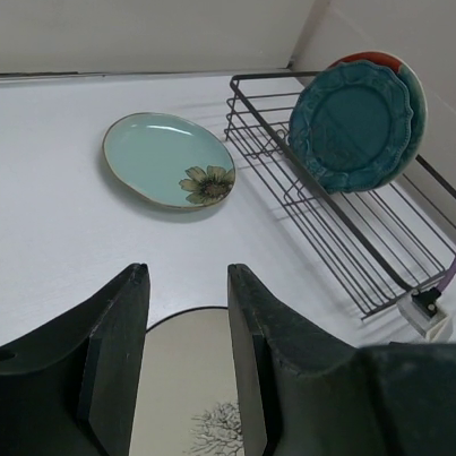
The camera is 43.6 cm above the table.
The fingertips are 31.7 cm off the table.
